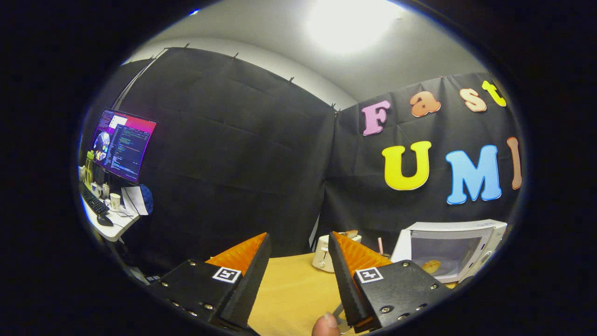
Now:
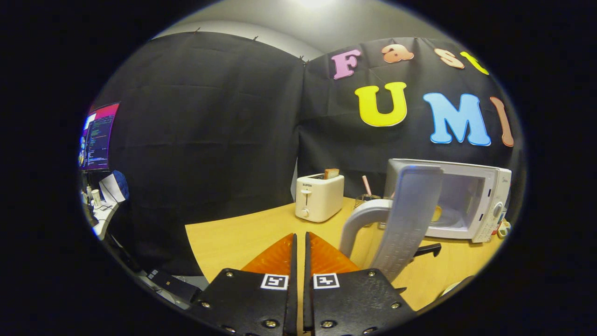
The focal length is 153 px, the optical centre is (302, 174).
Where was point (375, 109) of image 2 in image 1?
[399, 172]
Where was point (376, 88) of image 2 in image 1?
[402, 149]
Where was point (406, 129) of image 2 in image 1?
[426, 192]
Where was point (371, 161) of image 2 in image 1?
[389, 222]
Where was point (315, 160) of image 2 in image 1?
[337, 216]
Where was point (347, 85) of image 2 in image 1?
[375, 143]
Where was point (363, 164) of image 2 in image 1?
[381, 224]
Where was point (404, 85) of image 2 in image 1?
[429, 144]
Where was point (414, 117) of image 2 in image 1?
[434, 179]
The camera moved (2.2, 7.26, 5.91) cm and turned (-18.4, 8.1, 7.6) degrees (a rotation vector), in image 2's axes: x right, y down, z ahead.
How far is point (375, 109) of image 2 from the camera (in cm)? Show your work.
Same point in image 1: (399, 172)
Lens distortion: too large to triangulate
Estimated depth ≈ 67.0 cm
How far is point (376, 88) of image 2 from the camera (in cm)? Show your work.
Same point in image 1: (402, 149)
Lens distortion: too large to triangulate
Estimated depth ≈ 65.0 cm
